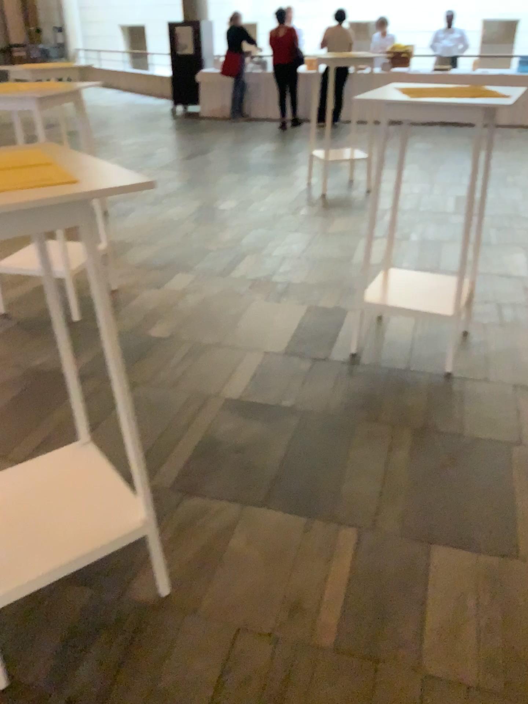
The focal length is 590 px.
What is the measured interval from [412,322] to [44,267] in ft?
6.95

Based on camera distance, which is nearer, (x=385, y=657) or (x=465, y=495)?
(x=385, y=657)

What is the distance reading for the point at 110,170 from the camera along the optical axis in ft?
4.28

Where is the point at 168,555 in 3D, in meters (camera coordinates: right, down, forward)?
(-0.30, 0.64, 1.85)

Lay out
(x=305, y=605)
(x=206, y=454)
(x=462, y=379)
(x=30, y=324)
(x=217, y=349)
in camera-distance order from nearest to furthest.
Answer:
(x=305, y=605) → (x=206, y=454) → (x=462, y=379) → (x=217, y=349) → (x=30, y=324)

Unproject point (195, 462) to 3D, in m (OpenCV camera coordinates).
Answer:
(-0.26, 0.42, 2.25)

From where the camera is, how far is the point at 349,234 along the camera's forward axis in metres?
4.60

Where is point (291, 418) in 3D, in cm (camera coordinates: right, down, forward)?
(11, 29, 250)

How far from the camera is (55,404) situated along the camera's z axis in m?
2.60

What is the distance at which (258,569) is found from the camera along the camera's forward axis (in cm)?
180

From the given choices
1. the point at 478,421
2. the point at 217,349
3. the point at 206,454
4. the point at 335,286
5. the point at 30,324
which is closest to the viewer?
the point at 206,454

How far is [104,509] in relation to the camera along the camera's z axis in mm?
1637

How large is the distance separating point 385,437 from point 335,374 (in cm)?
51

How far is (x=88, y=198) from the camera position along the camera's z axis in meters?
1.14

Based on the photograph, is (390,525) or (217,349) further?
(217,349)

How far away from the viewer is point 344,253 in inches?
167

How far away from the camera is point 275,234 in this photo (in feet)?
15.2

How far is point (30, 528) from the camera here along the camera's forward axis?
5.16 ft

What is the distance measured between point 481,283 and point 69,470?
9.19ft

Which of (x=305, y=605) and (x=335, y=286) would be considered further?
(x=335, y=286)

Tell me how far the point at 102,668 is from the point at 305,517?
2.53ft

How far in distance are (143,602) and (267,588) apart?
0.36 metres

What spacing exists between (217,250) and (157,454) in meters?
2.33
